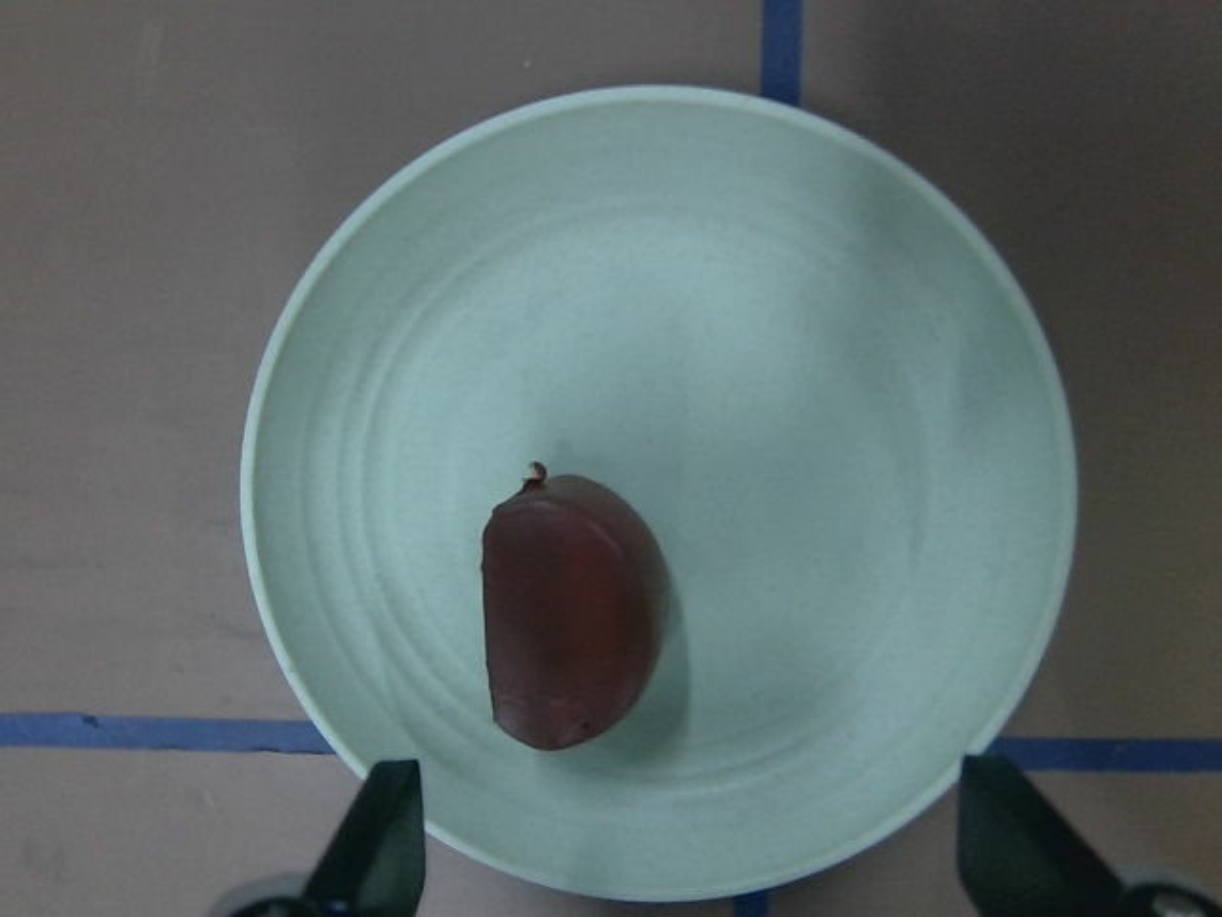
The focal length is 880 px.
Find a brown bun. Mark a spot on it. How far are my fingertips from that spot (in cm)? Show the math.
Where the fingertips would meet: at (684, 778), depth ≈ 16.0 cm
Brown bun: at (569, 612), depth ≈ 19.7 cm
Ahead = object depth - fingertip depth = 19.7 - 16.0 = 3.7 cm
Right of the fingertips ≈ -2.3 cm
Down from the fingertips ≈ -2.4 cm
Total distance = √(ahead² + right² + down²) = √(3.7² + (-2.3)² + (-2.4)²) = 5.0 cm
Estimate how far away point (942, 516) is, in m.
0.23
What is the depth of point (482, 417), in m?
0.23
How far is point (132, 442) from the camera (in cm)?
23.8
